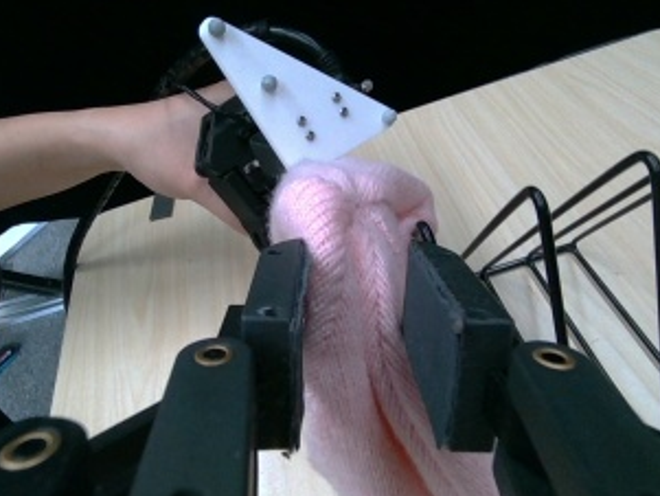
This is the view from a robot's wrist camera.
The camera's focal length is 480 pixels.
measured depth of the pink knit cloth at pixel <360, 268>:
5.1 in
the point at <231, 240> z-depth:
15.8 in
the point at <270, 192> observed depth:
10.0 in
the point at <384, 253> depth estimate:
5.2 in
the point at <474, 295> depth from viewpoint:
3.2 in
